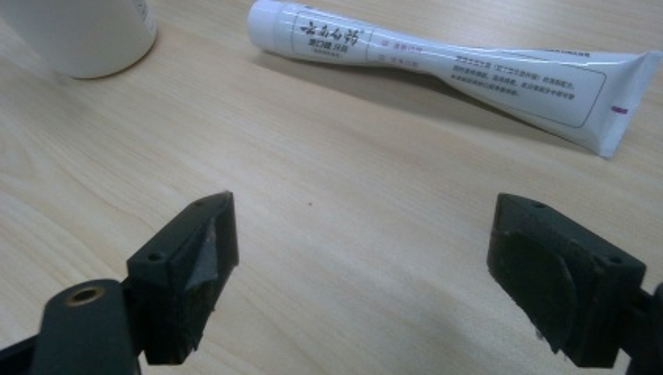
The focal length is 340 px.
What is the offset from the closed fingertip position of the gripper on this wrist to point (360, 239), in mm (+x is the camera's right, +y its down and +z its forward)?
(4, 14, 36)

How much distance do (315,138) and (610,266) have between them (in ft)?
0.448

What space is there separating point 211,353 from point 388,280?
0.075 meters

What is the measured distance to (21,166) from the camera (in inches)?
7.14

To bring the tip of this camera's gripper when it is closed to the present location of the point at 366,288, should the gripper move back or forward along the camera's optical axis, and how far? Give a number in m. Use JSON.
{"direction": "forward", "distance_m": 0.026}

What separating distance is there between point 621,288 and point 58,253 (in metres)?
0.202

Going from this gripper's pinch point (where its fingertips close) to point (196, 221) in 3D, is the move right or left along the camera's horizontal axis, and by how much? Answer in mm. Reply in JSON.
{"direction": "left", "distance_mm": 40}

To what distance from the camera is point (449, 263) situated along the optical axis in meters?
0.141

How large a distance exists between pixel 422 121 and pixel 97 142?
17.8cm

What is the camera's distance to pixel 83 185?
173 mm

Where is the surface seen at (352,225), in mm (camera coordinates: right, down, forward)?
(10, 17, 152)

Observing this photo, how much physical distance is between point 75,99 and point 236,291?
164 millimetres

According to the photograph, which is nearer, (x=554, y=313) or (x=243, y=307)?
(x=554, y=313)

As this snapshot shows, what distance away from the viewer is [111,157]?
181mm

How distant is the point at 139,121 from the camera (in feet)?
0.630

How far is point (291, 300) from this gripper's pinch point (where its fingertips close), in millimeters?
52

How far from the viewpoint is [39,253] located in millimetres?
155

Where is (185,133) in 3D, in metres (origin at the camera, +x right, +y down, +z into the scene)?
(-0.079, -0.030, 0.186)

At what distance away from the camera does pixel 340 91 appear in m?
0.193

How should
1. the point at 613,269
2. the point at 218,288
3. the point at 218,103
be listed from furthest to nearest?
the point at 218,103
the point at 218,288
the point at 613,269

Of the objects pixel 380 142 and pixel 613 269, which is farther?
pixel 380 142

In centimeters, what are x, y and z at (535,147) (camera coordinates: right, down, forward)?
(10.1, -2.0, 16.5)

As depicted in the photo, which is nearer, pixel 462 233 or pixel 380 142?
pixel 462 233

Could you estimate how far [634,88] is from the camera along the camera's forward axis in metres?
0.147

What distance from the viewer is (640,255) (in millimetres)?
136

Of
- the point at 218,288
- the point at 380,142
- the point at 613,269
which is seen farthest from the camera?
the point at 380,142

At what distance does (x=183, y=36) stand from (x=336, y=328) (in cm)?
21.0
